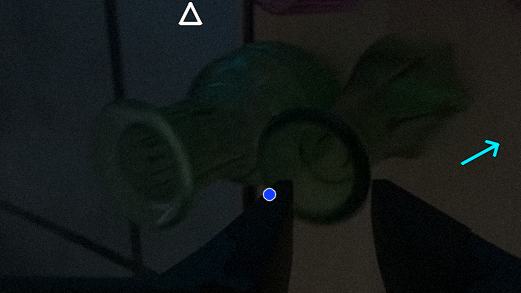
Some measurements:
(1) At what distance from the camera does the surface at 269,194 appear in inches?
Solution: 3.7 in
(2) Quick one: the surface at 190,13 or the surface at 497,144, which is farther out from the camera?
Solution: the surface at 190,13
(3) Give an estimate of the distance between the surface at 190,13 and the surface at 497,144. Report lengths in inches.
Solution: 50.6 in
